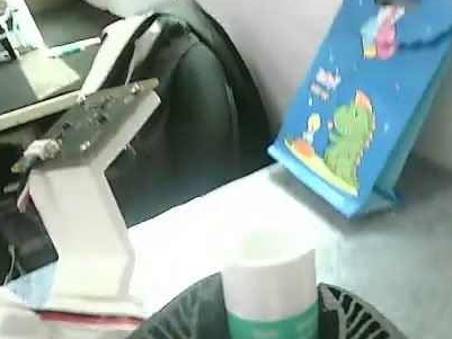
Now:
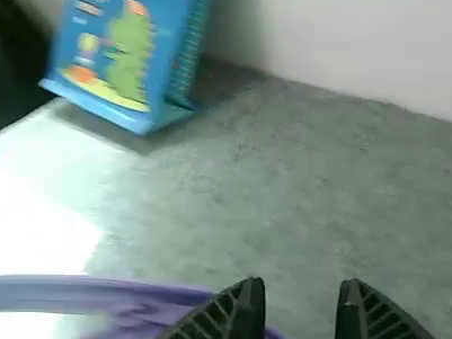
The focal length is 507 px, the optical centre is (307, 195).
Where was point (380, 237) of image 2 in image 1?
out of view
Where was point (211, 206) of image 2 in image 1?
[405, 303]
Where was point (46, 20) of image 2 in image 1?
[267, 88]
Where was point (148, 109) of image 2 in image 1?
[356, 193]
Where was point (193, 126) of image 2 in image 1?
[393, 218]
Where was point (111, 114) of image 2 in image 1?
[323, 189]
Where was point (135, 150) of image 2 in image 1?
[340, 229]
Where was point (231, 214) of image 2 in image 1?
[425, 317]
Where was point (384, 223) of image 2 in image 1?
out of view
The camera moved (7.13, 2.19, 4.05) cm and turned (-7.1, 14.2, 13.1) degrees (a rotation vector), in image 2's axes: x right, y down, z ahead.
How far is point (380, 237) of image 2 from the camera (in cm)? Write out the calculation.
Match in image 1: out of view, so can't triangulate
Depth by eye ≈ 40.2 cm
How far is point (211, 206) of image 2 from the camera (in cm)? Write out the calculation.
Match in image 1: (405, 303)
Lens distortion: small
Without the rotation = (405, 303) rotated by (7.1, -14.2, -13.1) degrees = (292, 227)
Disparity in x = 292 - 211 = 81 px
Pixels from centre = 292 - 307 = -15 px
Depth = (focal length * move right - pixels from centre * move ahead) / disparity = (507 * 7.13 - (-15) * 4.05) / 81 = (3614.91 - (-60.75)) / 81 = 3675.66 / 81 = 45.4 cm
